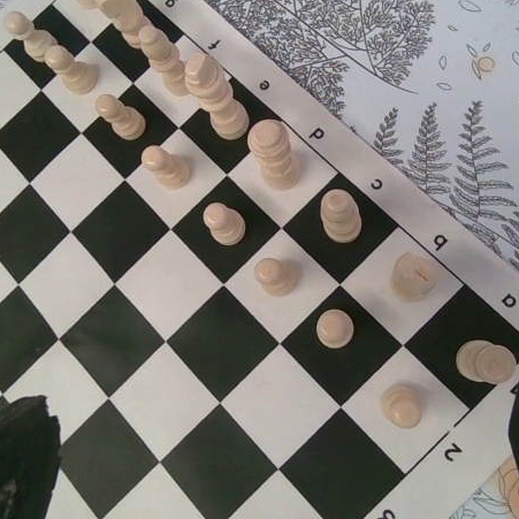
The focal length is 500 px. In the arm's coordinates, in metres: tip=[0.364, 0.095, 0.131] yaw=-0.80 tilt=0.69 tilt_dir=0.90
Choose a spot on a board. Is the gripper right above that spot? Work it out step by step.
Board: pixel (18, 274)
Spot straight below the gripper: (327, 391)
Offset right in the image ~ -0.151 m
Offset up in the image ~ 0.055 m
Image right, in the arm's axes = (cos(yaw), sin(yaw)) = (cos(-0.80), sin(-0.80)) = (0.697, -0.717)
Image up, in the arm's axes = (-sin(yaw), cos(yaw)) = (0.717, 0.697)
Move = offset right * image right + offset up * image up = -0.151 * (0.697, -0.717) + 0.055 * (0.717, 0.697) = (-0.066, 0.147) m
Goal = tip + move = (0.364, 0.095) + (-0.066, 0.147) = (0.298, 0.242) m
Length of the move = sqrt((-0.066)**2 + 0.147**2) = 0.161 m
Lined up (within 0.02 m)? 0.161 >= 0.02, so no
